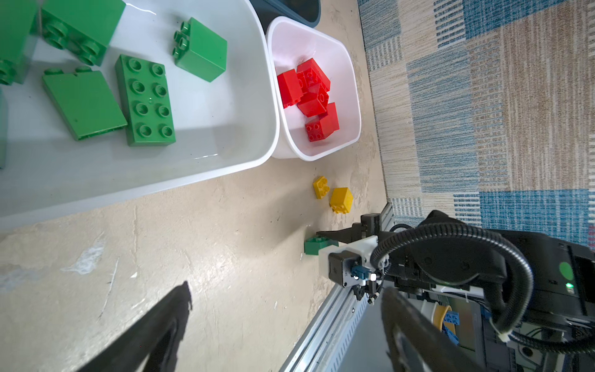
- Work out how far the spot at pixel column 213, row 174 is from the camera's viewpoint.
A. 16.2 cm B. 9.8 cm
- A.
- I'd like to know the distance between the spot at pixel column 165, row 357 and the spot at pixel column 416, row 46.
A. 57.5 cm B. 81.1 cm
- B.
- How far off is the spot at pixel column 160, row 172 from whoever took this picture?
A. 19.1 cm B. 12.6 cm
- A.
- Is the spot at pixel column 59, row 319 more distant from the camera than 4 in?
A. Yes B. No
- A.
